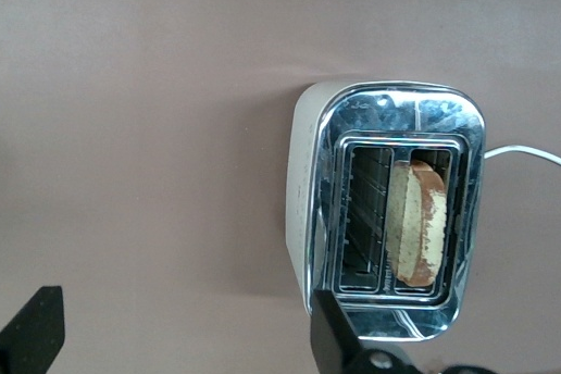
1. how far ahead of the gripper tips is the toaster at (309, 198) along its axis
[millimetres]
The toaster at (309, 198): 225 mm.
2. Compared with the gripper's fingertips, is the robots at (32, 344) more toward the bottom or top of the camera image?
The robots at (32, 344) is nearer the bottom of the camera image than the gripper's fingertips.
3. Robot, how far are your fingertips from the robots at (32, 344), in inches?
Around 2.4 in, I'd say.
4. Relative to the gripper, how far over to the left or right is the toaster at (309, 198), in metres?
Should be 0.096 m to the right.
